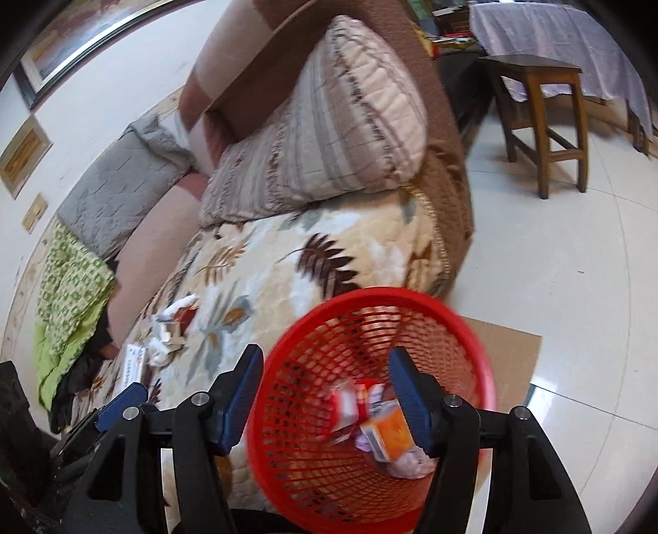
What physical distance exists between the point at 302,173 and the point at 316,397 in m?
0.32

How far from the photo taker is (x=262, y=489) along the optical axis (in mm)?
148

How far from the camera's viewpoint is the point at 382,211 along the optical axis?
32.0 centimetres

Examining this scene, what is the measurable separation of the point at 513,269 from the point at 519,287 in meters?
0.06

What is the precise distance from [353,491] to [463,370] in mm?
165

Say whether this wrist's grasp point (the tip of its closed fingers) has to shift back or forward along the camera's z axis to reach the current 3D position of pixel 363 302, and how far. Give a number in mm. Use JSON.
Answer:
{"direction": "forward", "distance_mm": 98}

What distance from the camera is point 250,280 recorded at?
1.213 ft

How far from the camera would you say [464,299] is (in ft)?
2.01

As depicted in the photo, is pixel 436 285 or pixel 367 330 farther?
pixel 436 285

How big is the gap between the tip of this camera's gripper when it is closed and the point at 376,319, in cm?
11.8

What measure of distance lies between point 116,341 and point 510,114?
175.5cm

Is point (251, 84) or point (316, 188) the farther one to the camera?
point (251, 84)

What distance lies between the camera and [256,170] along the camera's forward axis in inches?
20.90

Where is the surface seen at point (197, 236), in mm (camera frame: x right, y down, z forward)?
(-435, -161, 774)

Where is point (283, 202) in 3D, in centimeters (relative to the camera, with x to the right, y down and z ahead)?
(-7.6, -15.1, 44.6)

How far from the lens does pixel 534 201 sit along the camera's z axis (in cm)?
62.1

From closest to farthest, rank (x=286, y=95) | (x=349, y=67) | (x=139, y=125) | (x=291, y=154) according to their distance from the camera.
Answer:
1. (x=349, y=67)
2. (x=291, y=154)
3. (x=286, y=95)
4. (x=139, y=125)

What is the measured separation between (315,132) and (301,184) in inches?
3.43

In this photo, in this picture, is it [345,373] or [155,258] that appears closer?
[345,373]

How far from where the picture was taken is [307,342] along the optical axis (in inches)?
9.83

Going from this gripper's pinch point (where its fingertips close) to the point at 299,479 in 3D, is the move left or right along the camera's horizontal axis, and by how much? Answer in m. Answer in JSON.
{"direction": "left", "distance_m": 0.025}

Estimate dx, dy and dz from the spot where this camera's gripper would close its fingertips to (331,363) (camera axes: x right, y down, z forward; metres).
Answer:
(0.006, 0.049, 0.134)

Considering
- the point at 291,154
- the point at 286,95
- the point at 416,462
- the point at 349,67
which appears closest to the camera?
the point at 416,462

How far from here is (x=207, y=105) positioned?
64.0 centimetres

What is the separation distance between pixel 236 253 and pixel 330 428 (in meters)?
0.36

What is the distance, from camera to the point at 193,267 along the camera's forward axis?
0.57 meters

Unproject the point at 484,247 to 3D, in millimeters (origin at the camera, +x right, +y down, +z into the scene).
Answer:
(490, -111, 660)
